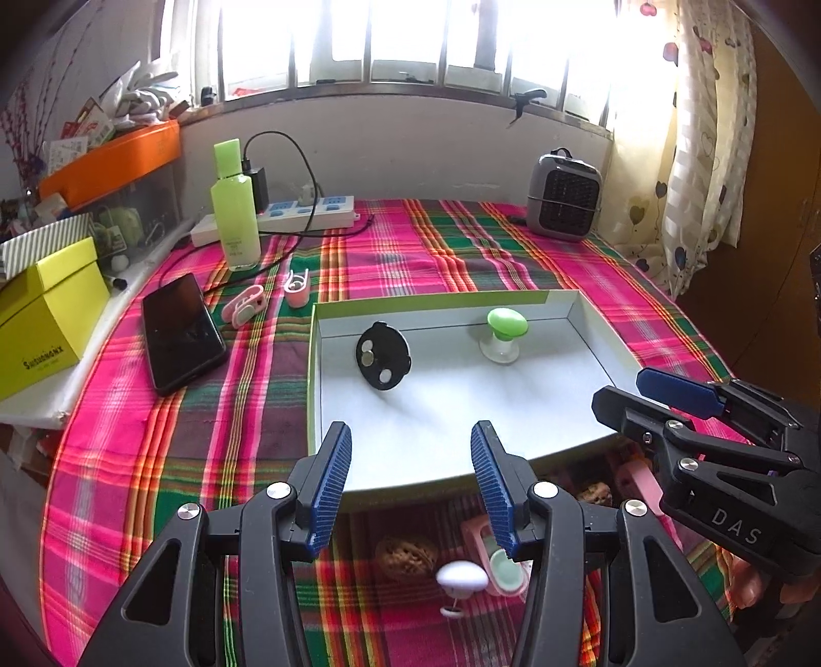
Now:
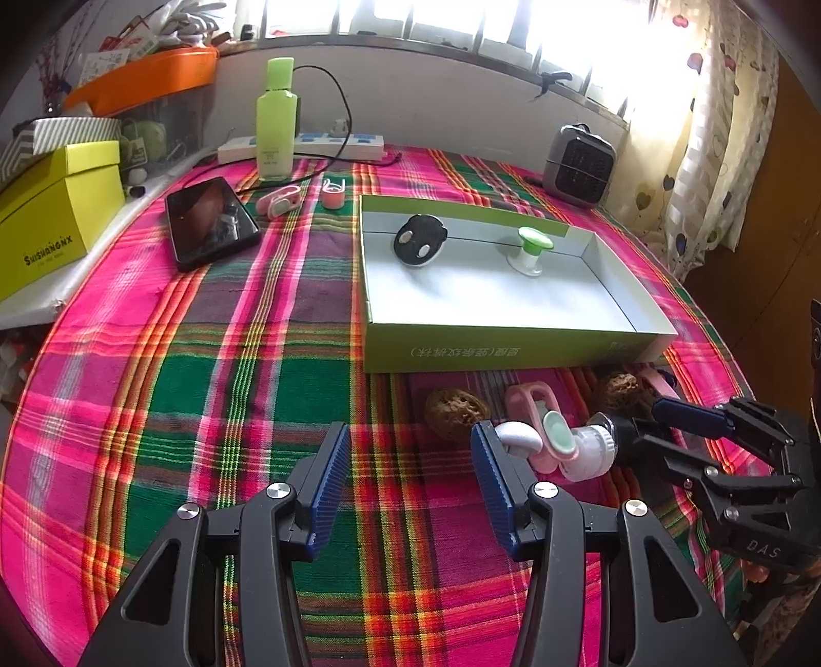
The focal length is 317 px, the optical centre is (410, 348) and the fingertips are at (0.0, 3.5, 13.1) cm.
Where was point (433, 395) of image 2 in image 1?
[382, 543]
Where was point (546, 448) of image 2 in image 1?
[493, 586]
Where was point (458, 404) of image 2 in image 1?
[401, 556]
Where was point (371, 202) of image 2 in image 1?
[327, 307]
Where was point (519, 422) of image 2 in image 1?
[468, 560]
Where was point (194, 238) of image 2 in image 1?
[167, 359]
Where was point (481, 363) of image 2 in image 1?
[435, 498]
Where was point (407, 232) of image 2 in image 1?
[368, 345]
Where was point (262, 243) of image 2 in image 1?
[230, 361]
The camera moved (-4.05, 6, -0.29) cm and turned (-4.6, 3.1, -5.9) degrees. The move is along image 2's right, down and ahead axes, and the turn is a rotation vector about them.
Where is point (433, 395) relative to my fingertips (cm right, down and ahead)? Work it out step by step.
Same point in image 1: (382, 543)
Lens distortion: too large to triangulate
Depth by eye ≈ 14.0 cm
Right of the camera = (x − centre x) × depth / focal length = (433 − 410) × 14.0 / 317 = 1.0 cm
Down from the camera = (y − centre y) × depth / focal length = (395 − 348) × 14.0 / 317 = 2.1 cm
Offset = (right, down, depth) − fingertips = (1.0, 2.1, 14.0) − (0.0, 3.5, 13.1) = (1.0, -1.4, 0.9) cm
Would the fingertips close on that exact spot? maybe
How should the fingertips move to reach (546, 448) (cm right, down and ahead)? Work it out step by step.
Same point in image 1: (493, 586)
Lens distortion: too large to triangulate
Depth by eye ≈ 12.7 cm
Right of the camera ≈ 6.1 cm
Down from the camera ≈ 4.4 cm
Offset = (right, down, depth) − fingertips = (6.1, 4.4, 12.7) − (0.0, 3.5, 13.1) = (6.1, 0.9, -0.4) cm
Would the fingertips close on that exact spot? no
